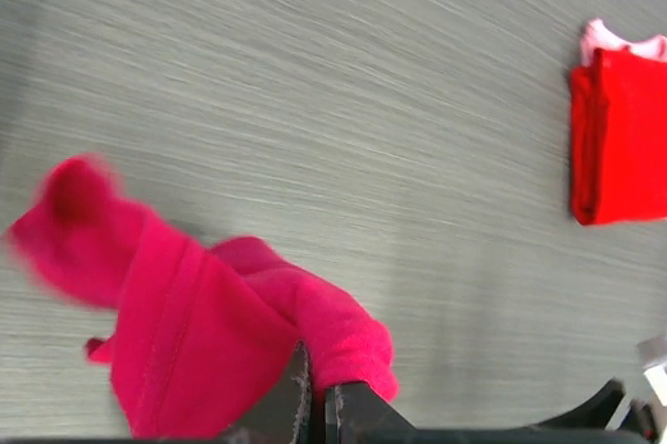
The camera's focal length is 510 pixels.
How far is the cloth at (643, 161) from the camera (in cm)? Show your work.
Physical span: about 19.3 cm
Opposite edges: (643, 58), (643, 220)
Span in the image = 220 - 58 = 162 px
Distance from the camera = focal length * physical span / span in the image = 510 * 19.3 / 162 = 60.8 cm
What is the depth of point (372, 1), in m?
0.456
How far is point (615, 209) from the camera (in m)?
0.601
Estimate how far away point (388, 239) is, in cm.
49.1
